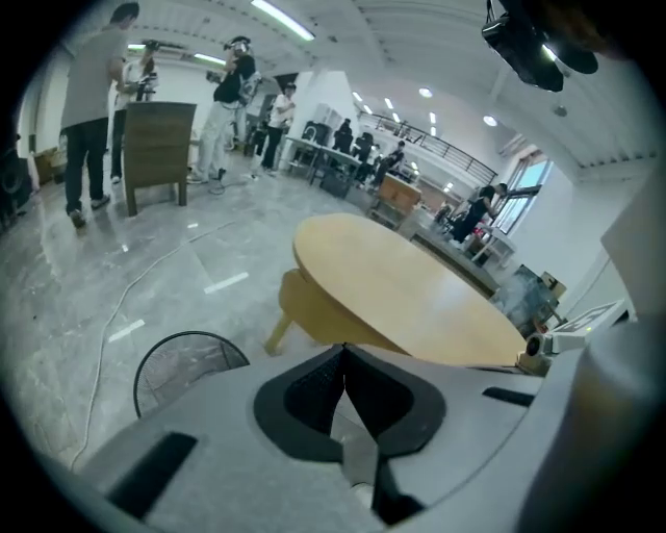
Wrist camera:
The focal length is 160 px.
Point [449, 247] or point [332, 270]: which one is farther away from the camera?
That would be point [449, 247].
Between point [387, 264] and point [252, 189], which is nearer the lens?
I'd say point [387, 264].
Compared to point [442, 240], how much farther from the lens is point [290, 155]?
by 0.54 m
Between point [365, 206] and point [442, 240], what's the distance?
They're about 1.57 m apart.
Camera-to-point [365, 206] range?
Around 2.83 m.
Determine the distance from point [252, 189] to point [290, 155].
roughly 2.30 m
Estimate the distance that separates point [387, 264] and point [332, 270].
It comes to 0.15 m.
